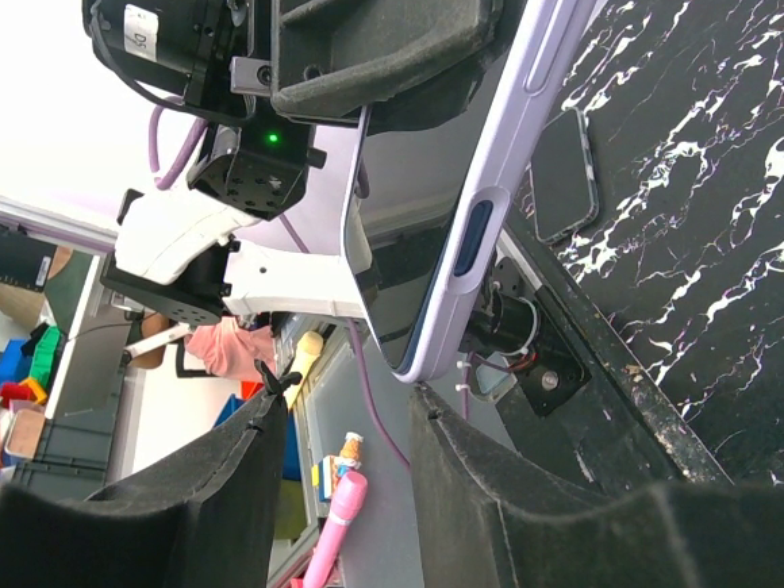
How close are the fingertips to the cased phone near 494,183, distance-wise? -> 7.2 centimeters away.
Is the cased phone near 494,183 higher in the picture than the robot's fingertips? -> Yes.
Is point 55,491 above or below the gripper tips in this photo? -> In the photo, point 55,491 is below the gripper tips.
